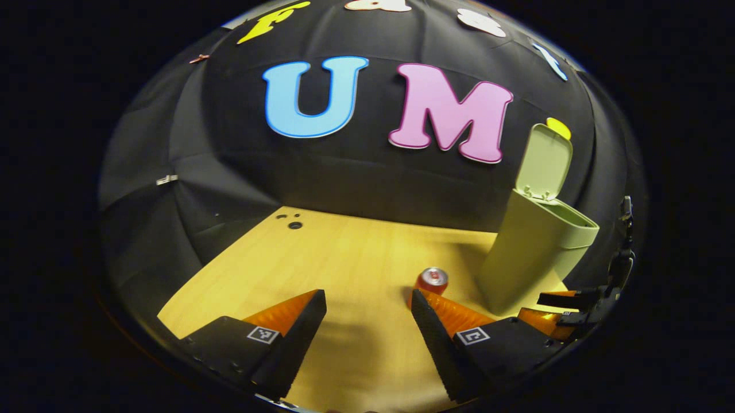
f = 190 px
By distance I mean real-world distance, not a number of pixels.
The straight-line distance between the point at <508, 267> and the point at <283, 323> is 0.40 m.
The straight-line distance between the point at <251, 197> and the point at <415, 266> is 0.69 m.
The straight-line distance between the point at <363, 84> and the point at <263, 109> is 0.35 m.
